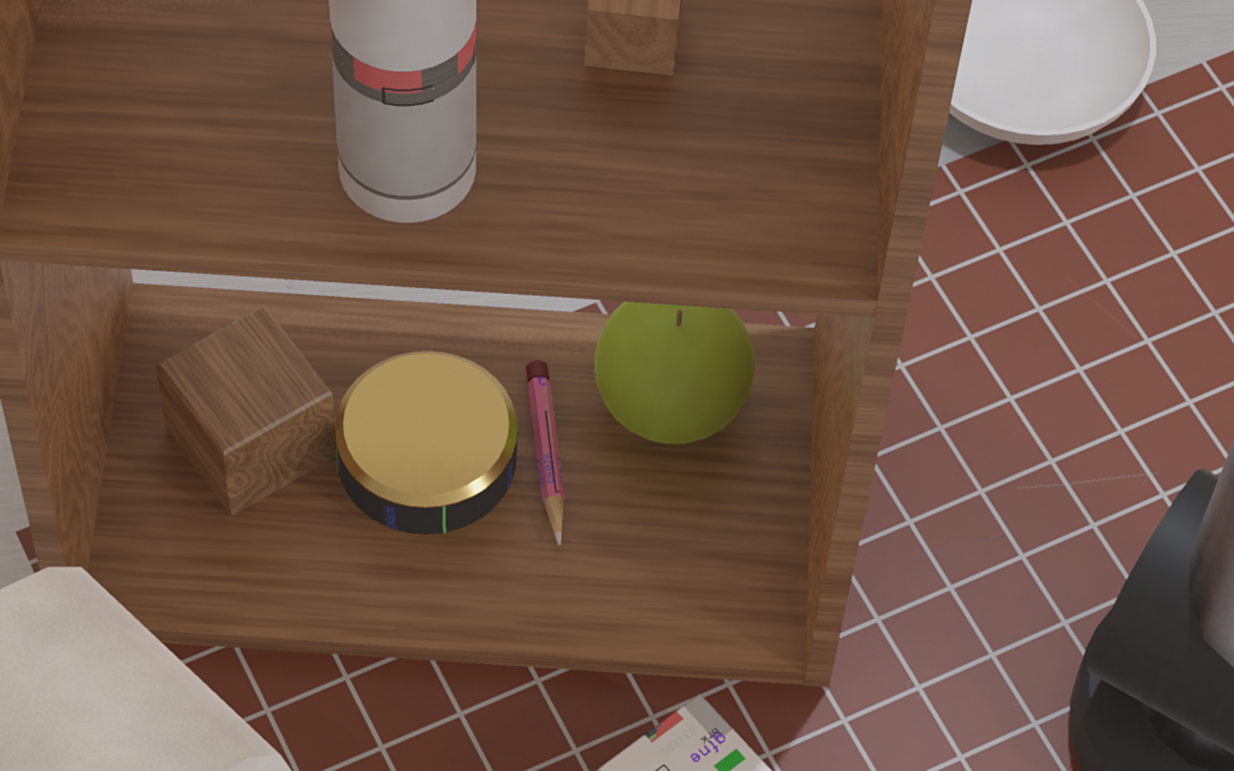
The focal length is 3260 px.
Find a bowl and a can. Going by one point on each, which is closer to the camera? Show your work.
Bowl: at (1052, 66), depth ~ 169.8 cm
Can: at (426, 442), depth ~ 151.3 cm
Compare the depths: 151.3 < 169.8
Closer: can
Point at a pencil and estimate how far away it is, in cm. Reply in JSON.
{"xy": [546, 443], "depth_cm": 154.4}
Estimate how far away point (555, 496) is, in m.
1.53
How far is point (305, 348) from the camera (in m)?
1.58
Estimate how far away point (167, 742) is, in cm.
104.3
